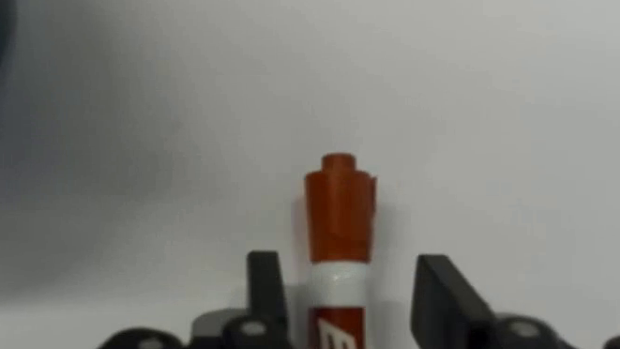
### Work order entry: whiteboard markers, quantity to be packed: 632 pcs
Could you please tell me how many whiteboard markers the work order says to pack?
The work order says to pack 632 pcs.

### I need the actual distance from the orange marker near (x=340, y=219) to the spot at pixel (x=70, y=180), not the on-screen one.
Around 2.9 inches

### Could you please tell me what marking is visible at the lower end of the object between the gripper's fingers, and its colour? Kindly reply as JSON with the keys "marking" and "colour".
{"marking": "a letter that looks like E", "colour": "white"}

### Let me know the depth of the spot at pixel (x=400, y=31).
Around 8.7 inches

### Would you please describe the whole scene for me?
A reddish-orange marker with a white band lies on a plain, pale surface. The dark fingers of a gripper are at the bottom of the view, one on either side of it. The image is slightly blurry, and there is a soft shadow over the left side.

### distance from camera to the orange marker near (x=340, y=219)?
Around 7.1 inches

